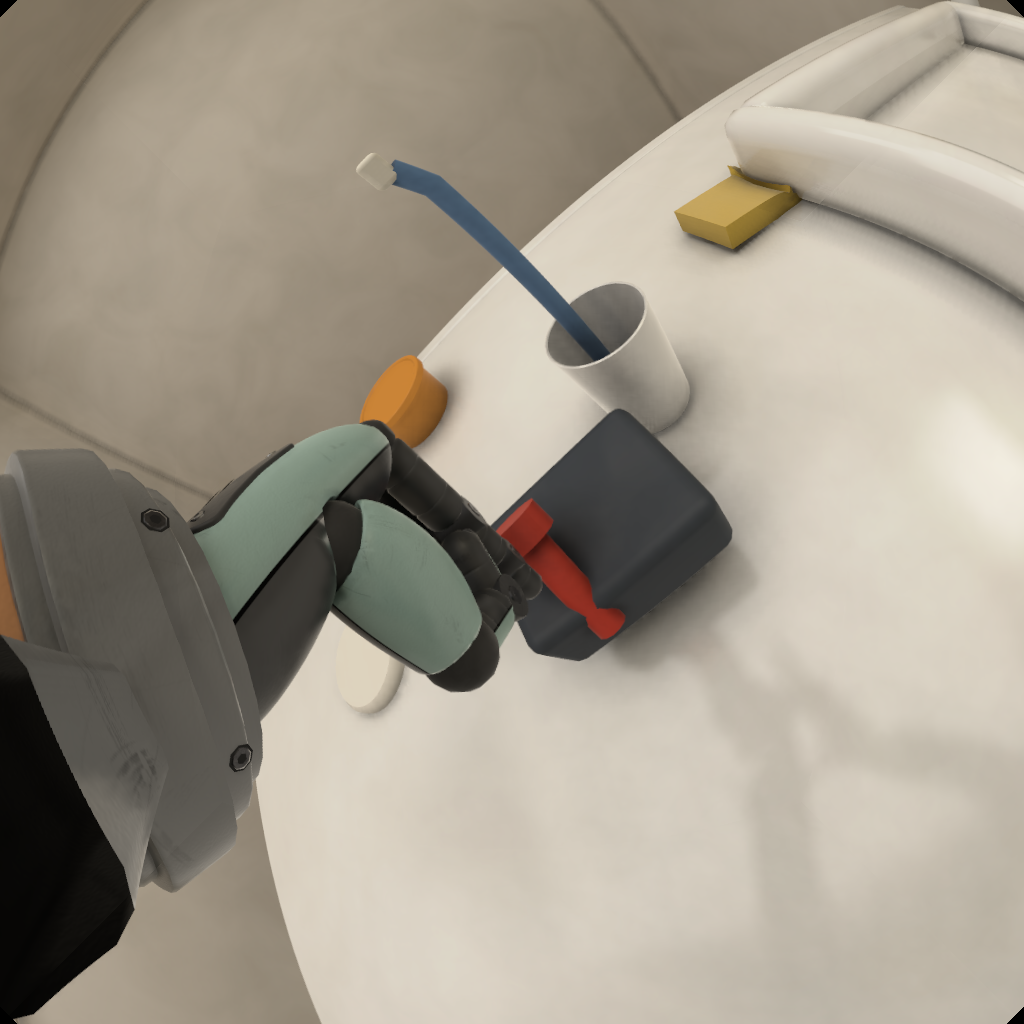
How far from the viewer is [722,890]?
0.141 metres

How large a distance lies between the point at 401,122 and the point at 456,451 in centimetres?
185.0

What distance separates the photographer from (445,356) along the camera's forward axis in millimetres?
519

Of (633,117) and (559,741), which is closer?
(559,741)

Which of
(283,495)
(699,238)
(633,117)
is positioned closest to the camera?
(283,495)

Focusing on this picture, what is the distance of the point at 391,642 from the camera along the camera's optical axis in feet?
0.261

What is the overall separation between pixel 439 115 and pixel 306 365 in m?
1.357

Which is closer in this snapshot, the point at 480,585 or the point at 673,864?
the point at 480,585

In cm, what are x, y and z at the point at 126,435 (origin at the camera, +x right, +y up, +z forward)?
(-207.6, 41.2, 162.7)

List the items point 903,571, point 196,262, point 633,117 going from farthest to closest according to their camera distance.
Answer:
point 633,117 > point 196,262 > point 903,571

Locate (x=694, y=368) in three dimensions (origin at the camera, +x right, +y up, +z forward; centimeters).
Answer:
(13.0, 10.3, 27.6)

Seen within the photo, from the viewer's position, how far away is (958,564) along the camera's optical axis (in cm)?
12.8

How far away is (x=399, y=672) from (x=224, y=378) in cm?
207.7

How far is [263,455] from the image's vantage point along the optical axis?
2099mm

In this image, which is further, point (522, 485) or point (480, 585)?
point (522, 485)

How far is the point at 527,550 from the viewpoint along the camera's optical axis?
0.581 ft

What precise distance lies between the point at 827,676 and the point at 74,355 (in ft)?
8.817

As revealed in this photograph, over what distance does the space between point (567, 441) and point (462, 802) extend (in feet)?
0.938

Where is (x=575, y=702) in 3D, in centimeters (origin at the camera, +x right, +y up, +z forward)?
(3.9, -11.7, 24.4)

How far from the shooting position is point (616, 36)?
1115 millimetres

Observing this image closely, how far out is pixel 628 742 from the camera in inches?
8.38

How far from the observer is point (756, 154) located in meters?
0.241

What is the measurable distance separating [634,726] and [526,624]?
0.307 feet
